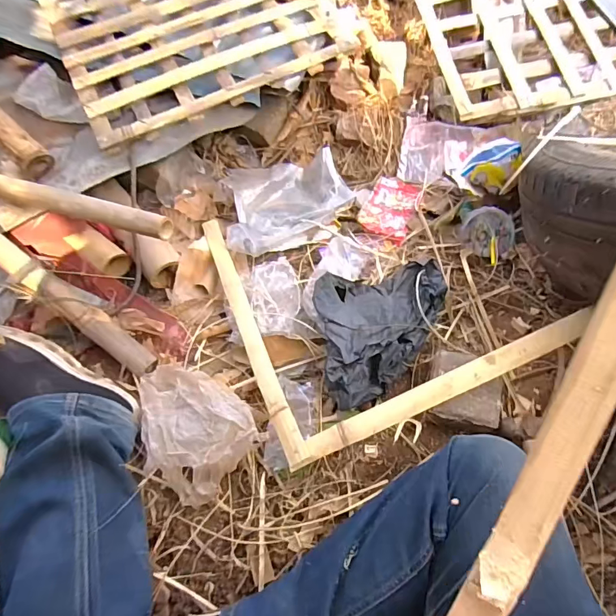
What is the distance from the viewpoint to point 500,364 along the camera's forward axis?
57.1 cm

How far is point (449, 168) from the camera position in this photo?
2.931ft

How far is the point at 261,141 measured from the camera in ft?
3.31

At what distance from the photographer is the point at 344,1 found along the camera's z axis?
111.5cm

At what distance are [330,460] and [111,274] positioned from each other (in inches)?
20.79

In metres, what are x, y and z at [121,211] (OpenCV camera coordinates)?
(-0.297, -0.156, 0.764)

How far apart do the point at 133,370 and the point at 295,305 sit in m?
0.28

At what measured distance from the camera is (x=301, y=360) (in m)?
0.71

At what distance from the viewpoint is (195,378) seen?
27.58 inches

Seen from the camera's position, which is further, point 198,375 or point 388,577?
point 198,375

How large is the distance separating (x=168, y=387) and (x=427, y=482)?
1.425 feet

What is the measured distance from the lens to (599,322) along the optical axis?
225mm

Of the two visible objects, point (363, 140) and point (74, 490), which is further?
point (363, 140)

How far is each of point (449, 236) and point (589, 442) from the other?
64.3cm

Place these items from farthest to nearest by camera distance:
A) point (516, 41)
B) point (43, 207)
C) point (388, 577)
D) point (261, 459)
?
point (516, 41) → point (43, 207) → point (261, 459) → point (388, 577)

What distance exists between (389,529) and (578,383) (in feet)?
1.16

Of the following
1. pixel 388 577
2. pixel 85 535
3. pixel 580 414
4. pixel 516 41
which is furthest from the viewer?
pixel 516 41

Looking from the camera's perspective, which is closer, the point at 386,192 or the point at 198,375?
the point at 198,375

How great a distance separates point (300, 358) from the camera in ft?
2.32

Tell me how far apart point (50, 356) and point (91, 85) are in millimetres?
557

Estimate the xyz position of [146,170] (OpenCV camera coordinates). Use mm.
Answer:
(-309, -268, 918)

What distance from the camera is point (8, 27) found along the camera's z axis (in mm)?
1105

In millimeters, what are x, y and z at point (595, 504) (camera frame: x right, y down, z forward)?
(392, 268, 537)
